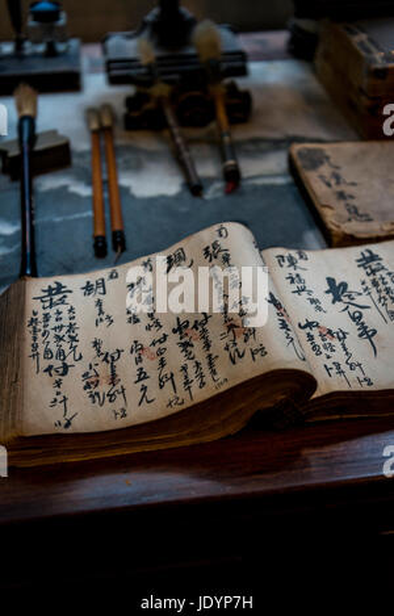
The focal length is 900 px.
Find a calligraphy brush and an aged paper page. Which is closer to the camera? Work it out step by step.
Calligraphy brush: pixel (26, 175), depth ≈ 88.8 cm
Aged paper page: pixel (143, 347), depth ≈ 68.2 cm
Depths: 68.2 < 88.8
Closer: aged paper page
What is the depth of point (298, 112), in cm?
107.1
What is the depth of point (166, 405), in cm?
64.0
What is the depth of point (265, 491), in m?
0.628
